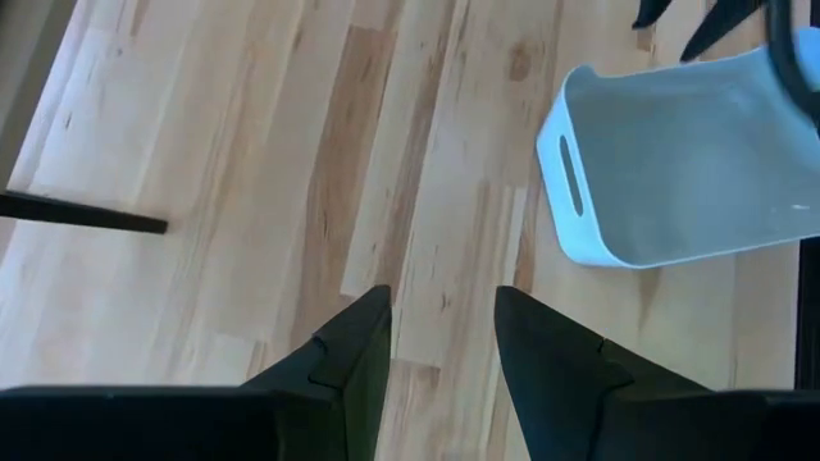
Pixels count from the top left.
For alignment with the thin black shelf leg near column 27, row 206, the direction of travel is left.
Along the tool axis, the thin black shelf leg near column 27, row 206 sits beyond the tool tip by 10.7 centimetres.
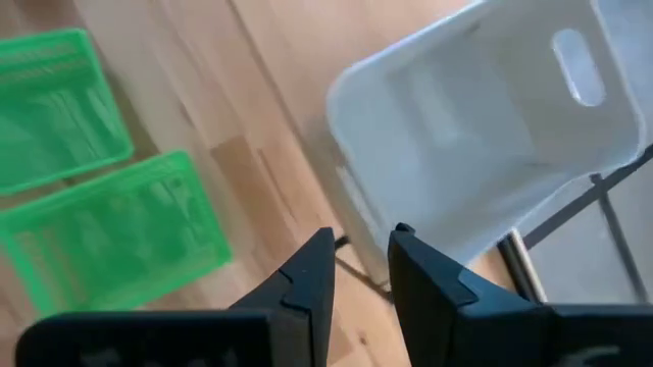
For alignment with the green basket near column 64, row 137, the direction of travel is left.
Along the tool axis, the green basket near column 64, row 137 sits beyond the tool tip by 21.2 centimetres.
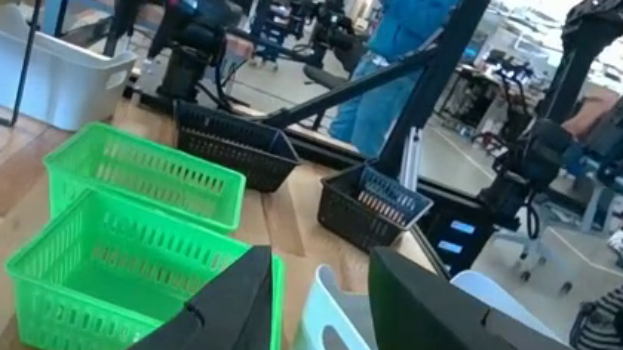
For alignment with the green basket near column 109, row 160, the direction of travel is left.
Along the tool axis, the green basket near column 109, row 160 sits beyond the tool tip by 34.2 centimetres.
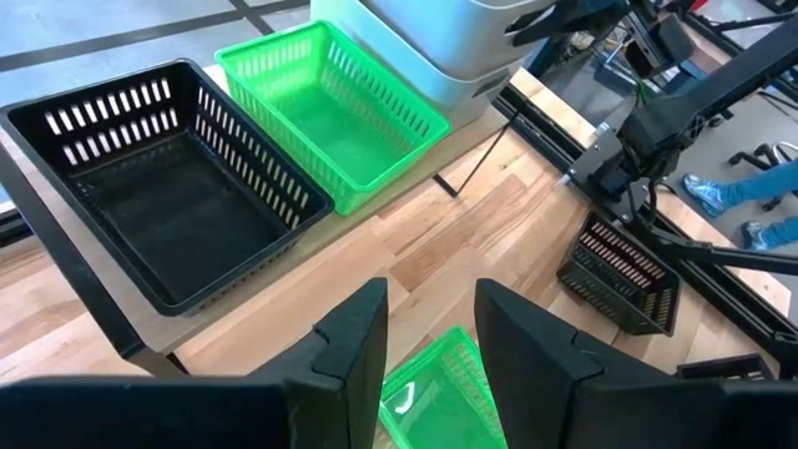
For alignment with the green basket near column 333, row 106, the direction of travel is left.
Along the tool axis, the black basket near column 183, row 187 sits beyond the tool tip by 18.4 centimetres.
